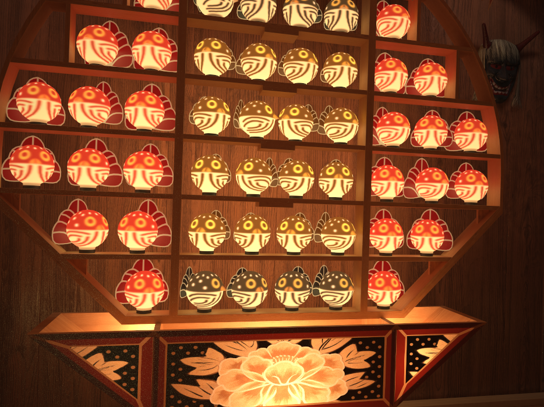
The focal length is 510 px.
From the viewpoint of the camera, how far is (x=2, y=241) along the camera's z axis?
7.85ft

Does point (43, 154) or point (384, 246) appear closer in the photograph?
point (43, 154)

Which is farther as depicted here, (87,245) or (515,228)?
(515,228)

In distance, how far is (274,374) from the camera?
183 cm

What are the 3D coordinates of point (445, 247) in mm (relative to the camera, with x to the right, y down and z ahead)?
(745, 191, 2154)

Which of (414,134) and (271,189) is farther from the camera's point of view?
(271,189)

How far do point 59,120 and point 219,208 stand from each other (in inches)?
33.2

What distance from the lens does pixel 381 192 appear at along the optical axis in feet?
6.74

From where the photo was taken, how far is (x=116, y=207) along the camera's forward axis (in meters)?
2.47

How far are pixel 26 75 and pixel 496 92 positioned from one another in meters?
2.36

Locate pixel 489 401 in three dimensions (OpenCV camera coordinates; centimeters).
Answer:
(117, 107, 267)

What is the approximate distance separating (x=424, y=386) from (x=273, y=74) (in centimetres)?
184

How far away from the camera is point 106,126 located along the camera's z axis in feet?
8.09

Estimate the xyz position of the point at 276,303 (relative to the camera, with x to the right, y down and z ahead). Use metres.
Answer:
(0.02, 0.50, 2.59)

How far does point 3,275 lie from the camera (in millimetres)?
2392

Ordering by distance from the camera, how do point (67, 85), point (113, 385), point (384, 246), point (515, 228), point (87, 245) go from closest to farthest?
1. point (113, 385)
2. point (87, 245)
3. point (384, 246)
4. point (67, 85)
5. point (515, 228)

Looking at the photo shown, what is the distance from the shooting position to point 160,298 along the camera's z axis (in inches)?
75.7

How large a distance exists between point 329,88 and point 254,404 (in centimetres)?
121

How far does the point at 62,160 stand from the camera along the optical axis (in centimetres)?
243

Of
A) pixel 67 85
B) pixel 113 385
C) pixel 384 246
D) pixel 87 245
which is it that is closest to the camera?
pixel 113 385

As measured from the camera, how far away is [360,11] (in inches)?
105

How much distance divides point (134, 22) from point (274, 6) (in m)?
0.83

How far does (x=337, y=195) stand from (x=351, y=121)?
0.97 ft
